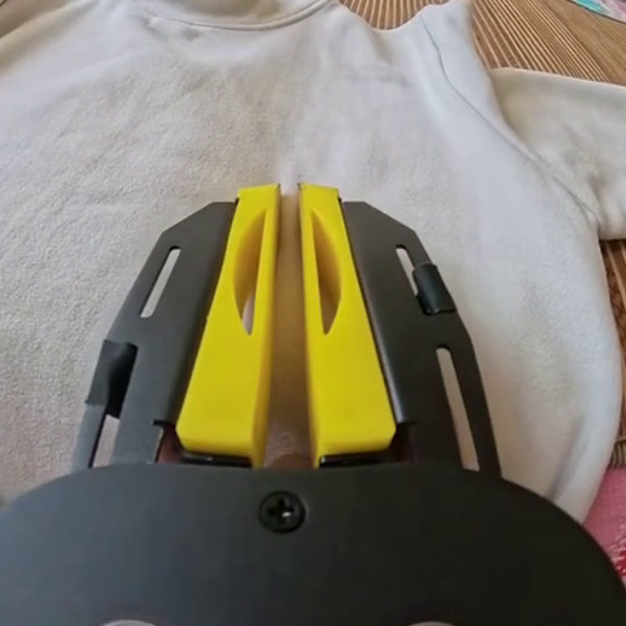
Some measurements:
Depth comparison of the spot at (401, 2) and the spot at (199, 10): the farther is the spot at (401, 2).
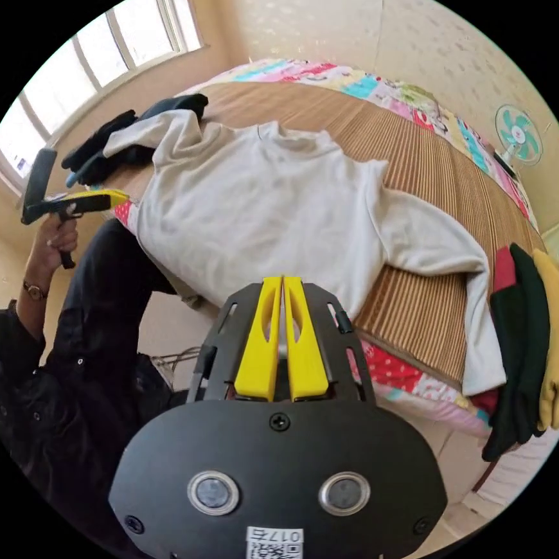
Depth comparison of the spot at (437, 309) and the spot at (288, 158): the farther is the spot at (288, 158).
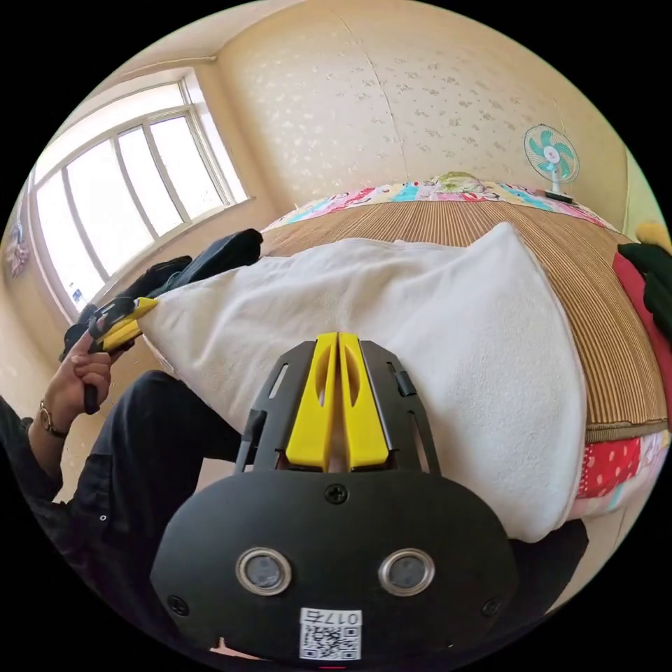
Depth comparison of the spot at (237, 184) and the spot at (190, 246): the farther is the spot at (237, 184).
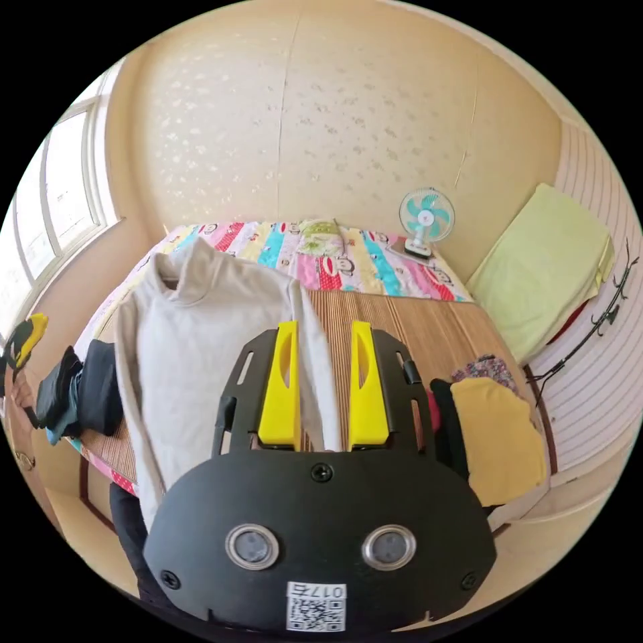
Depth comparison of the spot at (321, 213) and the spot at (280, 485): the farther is the spot at (321, 213).
